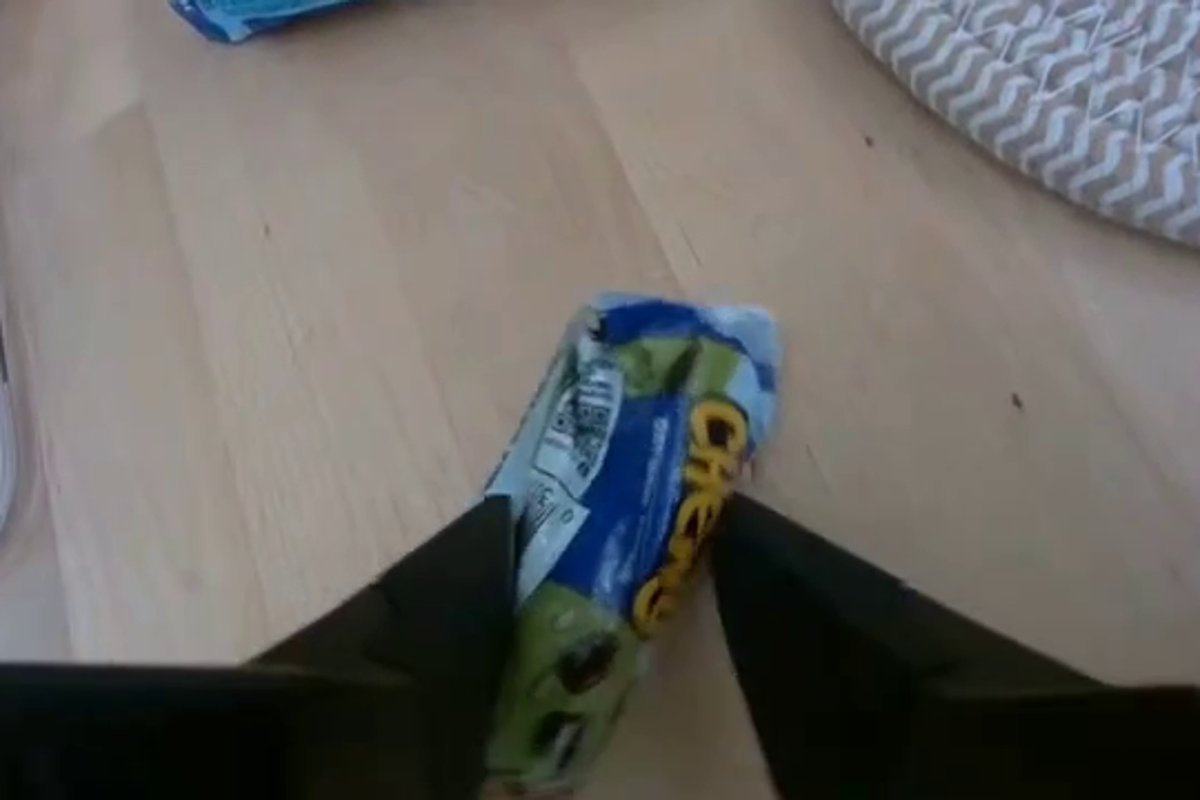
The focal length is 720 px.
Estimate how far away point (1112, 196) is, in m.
0.099
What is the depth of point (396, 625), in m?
0.066
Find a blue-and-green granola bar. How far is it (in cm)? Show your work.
Pixel: (665, 423)
Edges: (496, 715), (706, 306)
Span in the image = sqrt((706 - 496)**2 + (715 - 306)**2) = 460 px
True span ~ 6.1 cm
Distance from the camera = focal length * true span / span in the image = 720 * 6.1 / 460 = 9.5 cm
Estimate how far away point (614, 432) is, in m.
0.094
